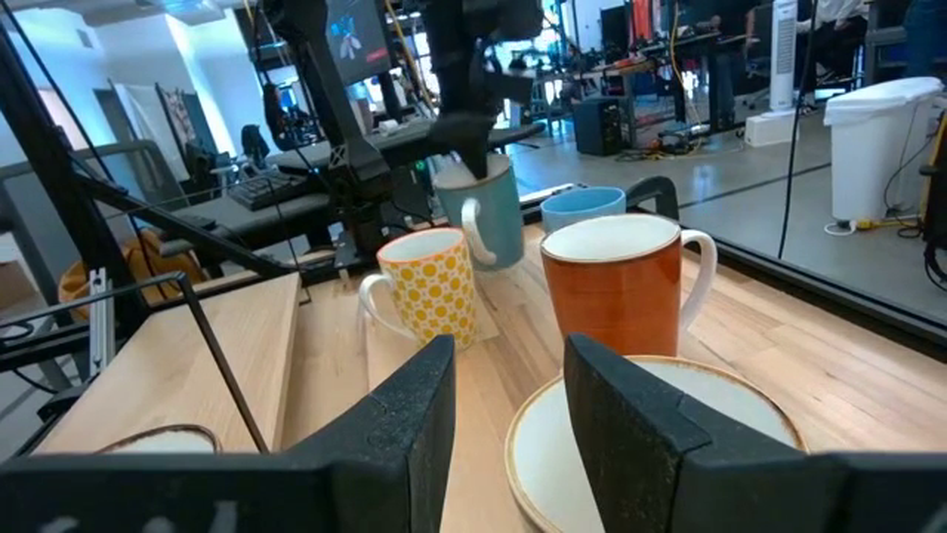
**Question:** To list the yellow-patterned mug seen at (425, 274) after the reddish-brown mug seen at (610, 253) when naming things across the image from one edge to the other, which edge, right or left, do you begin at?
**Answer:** right

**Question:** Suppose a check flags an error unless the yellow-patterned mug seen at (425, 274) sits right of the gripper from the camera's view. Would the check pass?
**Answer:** no

